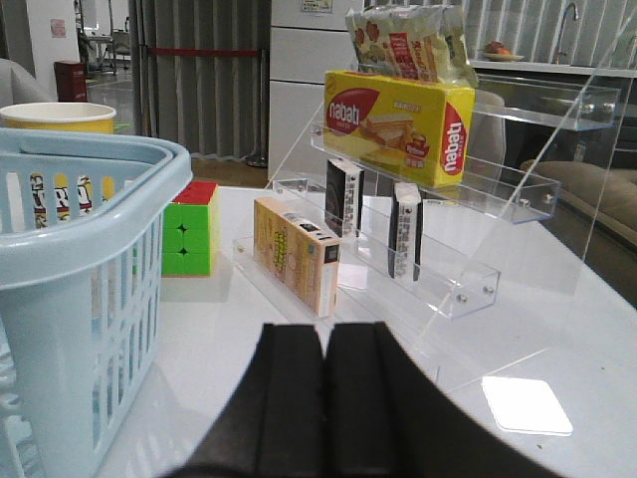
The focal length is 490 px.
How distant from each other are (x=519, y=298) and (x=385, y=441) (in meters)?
0.51

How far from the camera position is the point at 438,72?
0.49 meters

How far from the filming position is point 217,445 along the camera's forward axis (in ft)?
0.25

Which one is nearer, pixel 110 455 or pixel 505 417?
pixel 110 455

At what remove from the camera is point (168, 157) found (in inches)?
14.21

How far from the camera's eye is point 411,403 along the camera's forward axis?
0.272ft

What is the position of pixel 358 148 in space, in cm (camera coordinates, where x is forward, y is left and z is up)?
(54.9, -4.9, 8.8)

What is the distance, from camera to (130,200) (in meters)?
0.26

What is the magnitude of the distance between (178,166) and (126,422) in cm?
19.2

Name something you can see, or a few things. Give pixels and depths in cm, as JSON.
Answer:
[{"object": "yellow nabati box", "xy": [397, 124], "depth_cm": 48.9}, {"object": "cream carton", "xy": [296, 255], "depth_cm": 51.5}]

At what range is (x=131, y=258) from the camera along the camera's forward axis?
0.31m

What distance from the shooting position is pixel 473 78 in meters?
0.50

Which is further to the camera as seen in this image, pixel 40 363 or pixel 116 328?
pixel 116 328

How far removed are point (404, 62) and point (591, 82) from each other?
0.657ft

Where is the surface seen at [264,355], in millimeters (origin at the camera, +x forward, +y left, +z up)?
(100, 10, -26)

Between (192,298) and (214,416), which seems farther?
(192,298)

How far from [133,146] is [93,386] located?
193mm

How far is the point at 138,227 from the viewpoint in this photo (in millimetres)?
262
